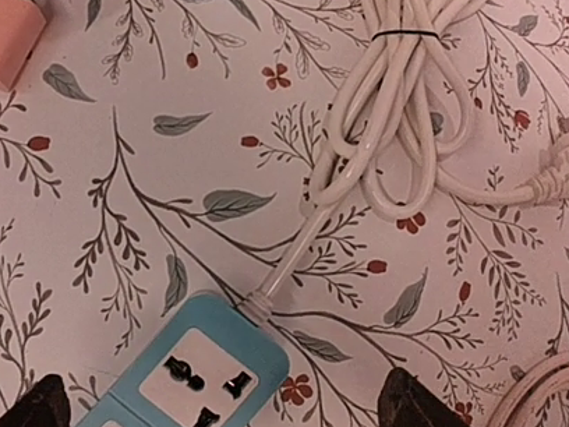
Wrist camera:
does the gripper's pointing line pass within 3 centimetres of the blue power strip at (211, 370)
no
how much further does the gripper need to advance to be level with the blue power strip at (211, 370)
5.4 centimetres
